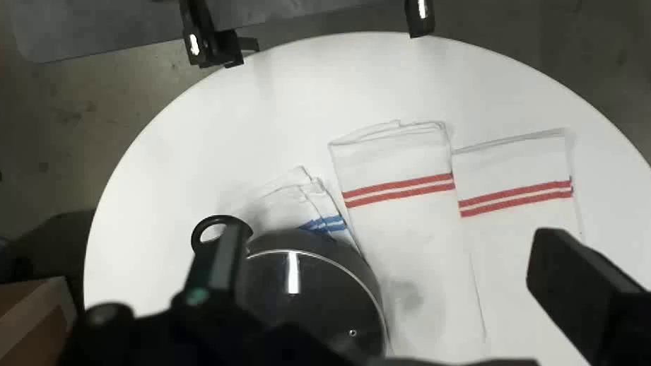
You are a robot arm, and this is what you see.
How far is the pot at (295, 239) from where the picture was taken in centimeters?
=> 69.3
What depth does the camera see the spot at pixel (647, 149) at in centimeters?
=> 144.7
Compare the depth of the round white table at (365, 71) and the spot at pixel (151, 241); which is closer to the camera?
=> round white table at (365, 71)
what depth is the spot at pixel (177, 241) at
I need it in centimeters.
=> 79.5
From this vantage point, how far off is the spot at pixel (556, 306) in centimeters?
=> 15.1
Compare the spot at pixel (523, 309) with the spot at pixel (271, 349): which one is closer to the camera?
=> spot at pixel (271, 349)
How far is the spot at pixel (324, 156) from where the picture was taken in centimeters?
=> 72.9
